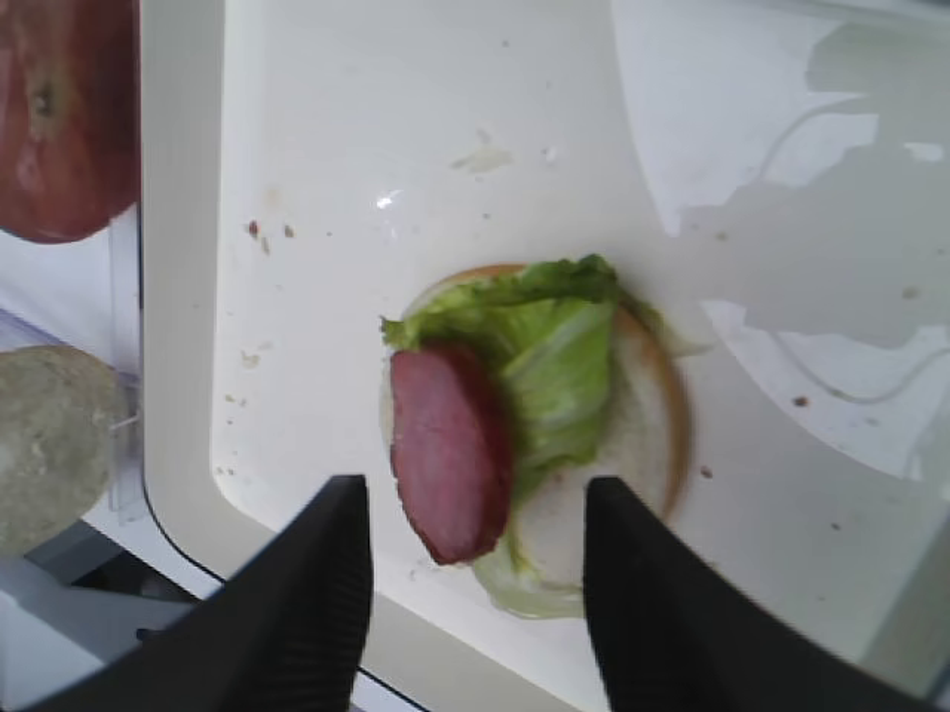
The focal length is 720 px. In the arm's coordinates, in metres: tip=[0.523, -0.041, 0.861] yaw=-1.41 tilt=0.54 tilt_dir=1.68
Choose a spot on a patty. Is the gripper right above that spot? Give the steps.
Patty: pixel (449, 450)
Going straight down, the gripper lands at: (599, 372)
Error right in the picture ≈ -0.033 m
Error up in the picture ≈ -0.024 m
Picture right, in the arm's axes = (cos(yaw), sin(yaw)) = (cos(-1.41), sin(-1.41)) = (0.160, -0.987)
Picture up, in the arm's axes = (-sin(yaw), cos(yaw)) = (0.987, 0.160)
Move = error right × picture right + error up × picture up = -0.033 × (0.160, -0.987) + (-0.024) × (0.987, 0.160) = (-0.029, 0.029) m
Goal = tip + move = (0.523, -0.041) + (-0.029, 0.029) = (0.494, -0.012) m
Length of the move = √((-0.029)² + 0.029²) = 0.041 m
Lined up (within 0.02 m)? 0.041 ≥ 0.02, so no
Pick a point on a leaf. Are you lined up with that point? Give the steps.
Leaf: pixel (557, 349)
Going straight down, the gripper lands at: (599, 372)
Error right in the picture ≈ -0.009 m
Error up in the picture ≈ 0.006 m
Picture right, in the arm's axes = (cos(yaw), sin(yaw)) = (cos(-1.41), sin(-1.41)) = (0.160, -0.987)
Picture up, in the arm's axes = (-sin(yaw), cos(yaw)) = (0.987, 0.160)
Move = error right × picture right + error up × picture up = -0.009 × (0.160, -0.987) + 0.006 × (0.987, 0.160) = (0.004, 0.010) m
Goal = tip + move = (0.523, -0.041) + (0.004, 0.010) = (0.527, -0.031) m
Length of the move = √(0.004² + 0.010²) = 0.011 m
Lined up (within 0.02 m)? 0.011 < 0.02, so yes
